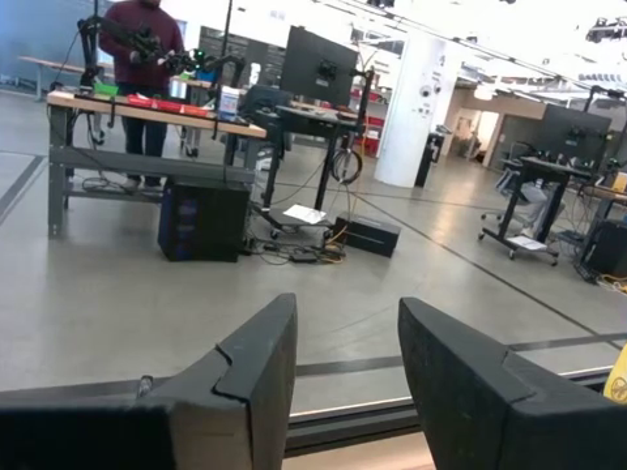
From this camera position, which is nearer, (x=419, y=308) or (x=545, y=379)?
(x=545, y=379)

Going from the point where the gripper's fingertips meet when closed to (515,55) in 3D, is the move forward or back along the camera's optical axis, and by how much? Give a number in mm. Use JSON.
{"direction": "forward", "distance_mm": 4571}

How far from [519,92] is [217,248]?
13.828 ft

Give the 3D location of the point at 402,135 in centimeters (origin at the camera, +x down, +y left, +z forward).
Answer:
(-104.5, -93.5, 443.8)

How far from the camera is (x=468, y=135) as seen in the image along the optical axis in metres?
5.022

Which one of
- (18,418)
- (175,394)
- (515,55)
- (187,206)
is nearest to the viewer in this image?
(18,418)

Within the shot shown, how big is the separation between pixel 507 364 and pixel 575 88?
18.455ft

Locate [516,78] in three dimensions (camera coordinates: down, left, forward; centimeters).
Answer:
(-176.7, -229.9, 478.2)

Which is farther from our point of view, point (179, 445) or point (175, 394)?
point (175, 394)

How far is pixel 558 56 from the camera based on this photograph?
180.16 inches

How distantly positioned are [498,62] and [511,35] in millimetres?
284

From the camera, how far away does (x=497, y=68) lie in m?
4.805

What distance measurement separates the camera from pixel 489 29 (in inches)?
184.03

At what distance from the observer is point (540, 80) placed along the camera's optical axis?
4716mm

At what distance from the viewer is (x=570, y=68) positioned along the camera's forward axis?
4577 millimetres

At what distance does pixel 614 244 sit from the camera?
345.2 centimetres

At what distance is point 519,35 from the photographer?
4.628 meters

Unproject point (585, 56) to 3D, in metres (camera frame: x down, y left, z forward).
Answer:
(-1.907, -2.913, 4.509)

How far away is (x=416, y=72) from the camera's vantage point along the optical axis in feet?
14.109

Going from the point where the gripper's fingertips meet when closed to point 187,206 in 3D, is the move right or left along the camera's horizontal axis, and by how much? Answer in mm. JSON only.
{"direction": "left", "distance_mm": 619}

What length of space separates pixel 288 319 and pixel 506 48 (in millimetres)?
5484

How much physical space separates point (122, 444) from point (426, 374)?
66 mm

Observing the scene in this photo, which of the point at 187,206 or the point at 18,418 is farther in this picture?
the point at 187,206

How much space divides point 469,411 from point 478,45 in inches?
215.02

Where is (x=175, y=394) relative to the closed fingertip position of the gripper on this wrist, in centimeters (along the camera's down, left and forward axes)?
(0.2, 2.8, -5.2)

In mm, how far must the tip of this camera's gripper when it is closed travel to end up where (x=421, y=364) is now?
26

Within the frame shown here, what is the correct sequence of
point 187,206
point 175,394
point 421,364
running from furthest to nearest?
point 187,206 → point 421,364 → point 175,394
